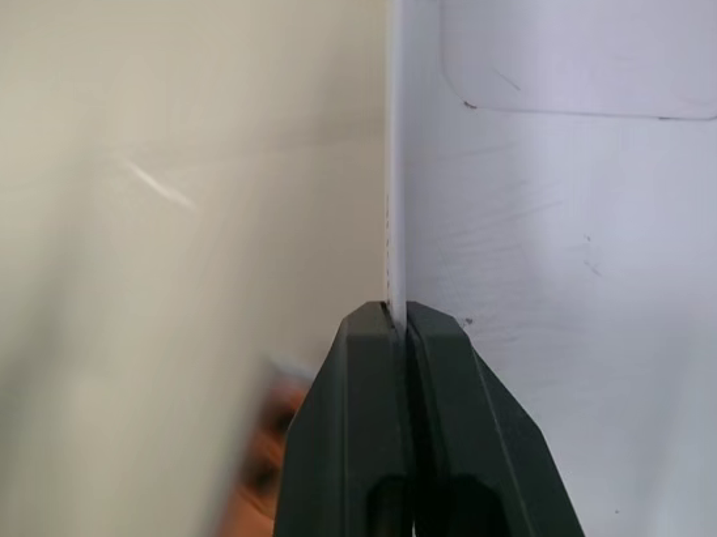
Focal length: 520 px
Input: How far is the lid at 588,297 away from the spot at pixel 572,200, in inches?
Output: They're about 0.9in apart.
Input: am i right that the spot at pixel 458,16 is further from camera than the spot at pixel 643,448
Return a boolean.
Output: true
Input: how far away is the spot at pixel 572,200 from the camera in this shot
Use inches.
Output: The spot at pixel 572,200 sits about 4.8in away.
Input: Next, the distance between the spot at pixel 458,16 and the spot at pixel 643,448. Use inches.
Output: About 4.4in apart.
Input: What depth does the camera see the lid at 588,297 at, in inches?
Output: Close to 4.5in.
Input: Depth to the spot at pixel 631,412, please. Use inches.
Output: That's 4.3in.
